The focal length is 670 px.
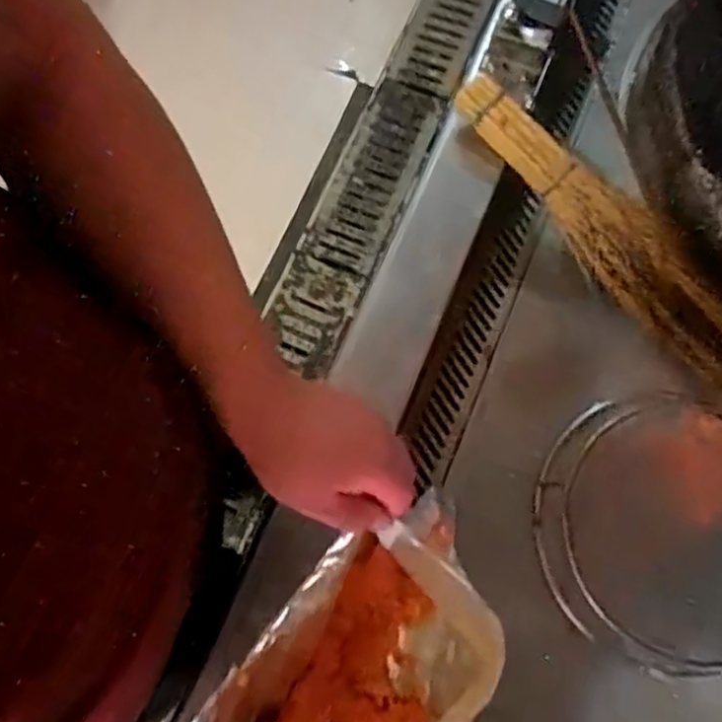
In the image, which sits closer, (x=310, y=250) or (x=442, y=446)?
(x=442, y=446)

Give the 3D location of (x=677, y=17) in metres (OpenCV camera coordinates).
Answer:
(0.320, -0.347, 0.652)

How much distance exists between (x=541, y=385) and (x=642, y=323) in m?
0.113

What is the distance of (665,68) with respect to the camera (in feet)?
2.250

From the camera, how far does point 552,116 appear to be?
737 mm

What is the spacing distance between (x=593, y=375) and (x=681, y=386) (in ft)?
0.263

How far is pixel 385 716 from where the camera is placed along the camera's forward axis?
55.1 cm

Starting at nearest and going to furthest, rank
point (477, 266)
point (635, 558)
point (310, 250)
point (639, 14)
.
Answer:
1. point (635, 558)
2. point (477, 266)
3. point (639, 14)
4. point (310, 250)

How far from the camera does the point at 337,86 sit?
57.82 inches

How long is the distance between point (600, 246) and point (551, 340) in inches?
4.07

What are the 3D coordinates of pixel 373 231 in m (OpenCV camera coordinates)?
(0.028, -0.275, 1.401)

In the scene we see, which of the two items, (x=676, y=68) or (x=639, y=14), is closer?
(x=676, y=68)

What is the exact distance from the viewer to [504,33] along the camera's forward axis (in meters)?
0.649

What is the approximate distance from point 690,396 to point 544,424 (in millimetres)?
138

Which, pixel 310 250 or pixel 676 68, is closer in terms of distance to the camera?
pixel 676 68

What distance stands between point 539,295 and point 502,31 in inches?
10.48

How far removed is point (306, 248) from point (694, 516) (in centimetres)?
97.8

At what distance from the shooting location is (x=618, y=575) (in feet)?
2.055

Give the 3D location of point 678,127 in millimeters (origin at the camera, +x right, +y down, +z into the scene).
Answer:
(342, -252, 702)

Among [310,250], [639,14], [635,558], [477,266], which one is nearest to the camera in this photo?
[635,558]

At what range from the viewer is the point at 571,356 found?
659mm

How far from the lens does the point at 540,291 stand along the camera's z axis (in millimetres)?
669

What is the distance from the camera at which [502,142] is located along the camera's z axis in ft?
2.083
